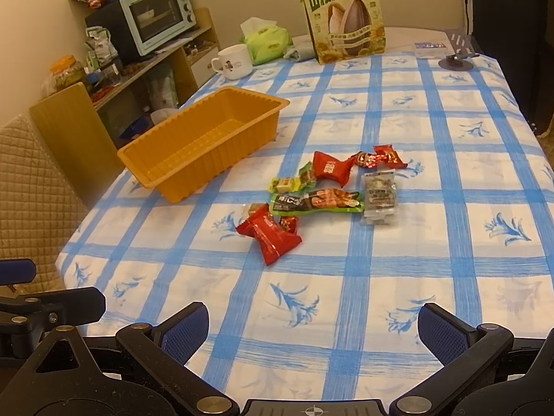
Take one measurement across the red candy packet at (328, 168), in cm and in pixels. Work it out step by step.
Physical size: about 5.3 cm
Edges: (313, 166), (350, 172)
Size in pixels = sqrt((350 - 313)^2 + (172 - 166)^2) = 37 px
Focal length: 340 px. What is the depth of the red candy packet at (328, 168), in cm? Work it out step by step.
Depth = focal length * physical size / size in pixels = 340 * 5.3 / 37 = 48.7 cm
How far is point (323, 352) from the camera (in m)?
0.30
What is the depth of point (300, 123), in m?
0.61
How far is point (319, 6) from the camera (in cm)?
69.8
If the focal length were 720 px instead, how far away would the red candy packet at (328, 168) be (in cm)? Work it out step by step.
Depth = focal length * physical size / size in pixels = 720 * 5.3 / 37 = 103.1 cm
